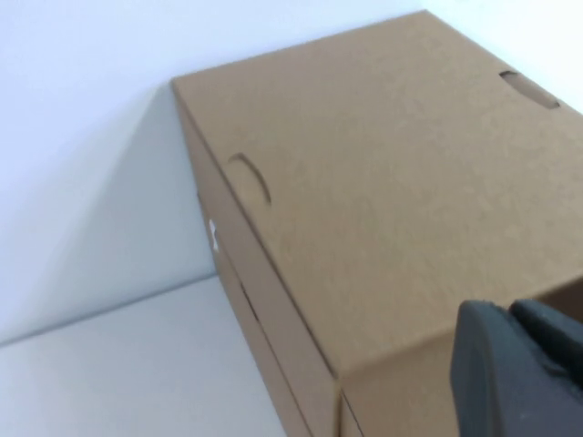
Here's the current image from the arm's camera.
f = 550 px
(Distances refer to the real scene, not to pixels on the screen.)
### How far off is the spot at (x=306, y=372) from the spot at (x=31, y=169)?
36.4 cm

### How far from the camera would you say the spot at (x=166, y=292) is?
73.9 cm

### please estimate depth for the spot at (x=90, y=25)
48.9 cm

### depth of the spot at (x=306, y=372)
38.1 cm

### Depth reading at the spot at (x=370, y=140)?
45.5 cm

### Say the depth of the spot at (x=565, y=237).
36.5 cm

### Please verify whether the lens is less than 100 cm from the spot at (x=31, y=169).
yep

